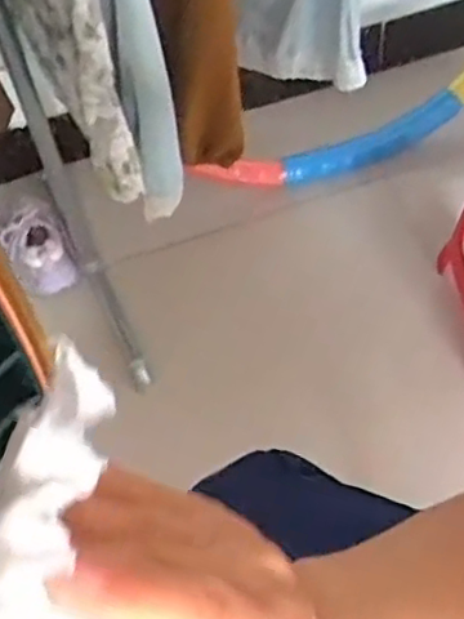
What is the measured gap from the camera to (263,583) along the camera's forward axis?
8.58 inches

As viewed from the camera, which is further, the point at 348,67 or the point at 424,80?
the point at 424,80

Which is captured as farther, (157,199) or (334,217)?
(334,217)

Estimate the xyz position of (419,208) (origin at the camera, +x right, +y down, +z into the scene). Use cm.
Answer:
(30.9, -16.4, 134.1)

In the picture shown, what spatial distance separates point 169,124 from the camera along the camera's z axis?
2.784 feet

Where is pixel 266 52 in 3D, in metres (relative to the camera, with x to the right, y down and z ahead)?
(0.040, -0.296, 0.965)

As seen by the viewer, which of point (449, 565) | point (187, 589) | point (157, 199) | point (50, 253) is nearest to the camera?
point (187, 589)

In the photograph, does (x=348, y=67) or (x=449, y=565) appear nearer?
(x=449, y=565)

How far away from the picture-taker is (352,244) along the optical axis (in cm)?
133.8

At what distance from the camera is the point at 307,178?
1.33 metres

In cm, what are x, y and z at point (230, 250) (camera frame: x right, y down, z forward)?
(-0.2, -9.3, 132.3)

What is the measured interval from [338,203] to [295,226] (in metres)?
0.08

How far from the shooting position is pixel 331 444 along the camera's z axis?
4.199 feet

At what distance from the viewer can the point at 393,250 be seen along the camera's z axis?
4.381 ft

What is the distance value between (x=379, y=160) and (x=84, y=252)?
50.8 centimetres

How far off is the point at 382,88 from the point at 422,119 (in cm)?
19.3

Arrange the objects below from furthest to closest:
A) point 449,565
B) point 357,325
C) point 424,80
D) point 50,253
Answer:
point 424,80 → point 357,325 → point 50,253 → point 449,565

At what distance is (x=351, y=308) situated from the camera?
133.5cm

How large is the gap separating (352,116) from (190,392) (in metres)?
0.62

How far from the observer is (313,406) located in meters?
1.31

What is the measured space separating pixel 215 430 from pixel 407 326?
35.3 centimetres

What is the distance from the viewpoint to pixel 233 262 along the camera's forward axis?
1.33 meters

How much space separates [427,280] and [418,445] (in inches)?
10.61
